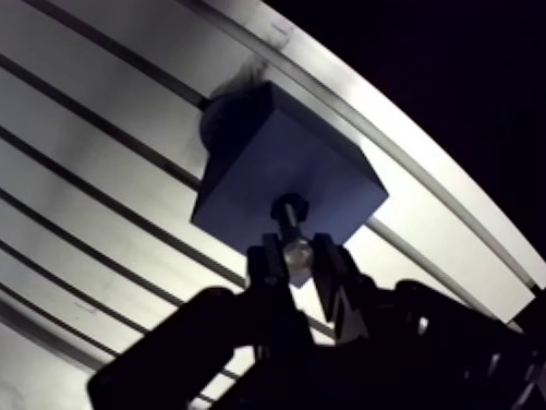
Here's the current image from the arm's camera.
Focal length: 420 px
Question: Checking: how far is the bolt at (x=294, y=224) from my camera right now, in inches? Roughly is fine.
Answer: About 8 in.

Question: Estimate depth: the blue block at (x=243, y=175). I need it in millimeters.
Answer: About 202 mm.

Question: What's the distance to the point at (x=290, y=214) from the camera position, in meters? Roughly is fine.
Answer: About 0.20 m.

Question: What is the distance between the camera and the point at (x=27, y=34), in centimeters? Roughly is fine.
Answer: About 22 cm.

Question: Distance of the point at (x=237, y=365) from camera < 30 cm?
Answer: No.

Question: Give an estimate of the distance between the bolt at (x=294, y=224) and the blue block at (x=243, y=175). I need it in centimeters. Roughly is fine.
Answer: About 3 cm.

